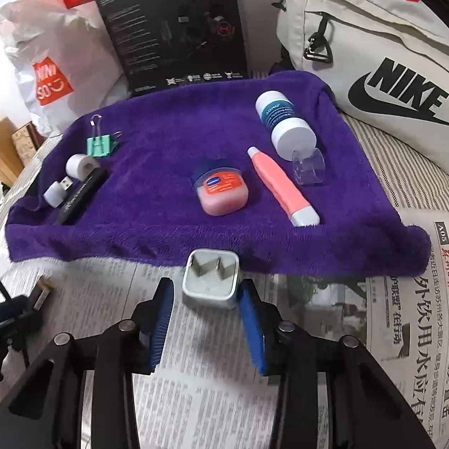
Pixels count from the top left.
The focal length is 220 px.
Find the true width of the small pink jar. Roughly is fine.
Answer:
About 3 cm, judging by the image.
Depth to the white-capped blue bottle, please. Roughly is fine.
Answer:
About 15 cm from the camera.
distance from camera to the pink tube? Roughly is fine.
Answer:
That's 13 cm.
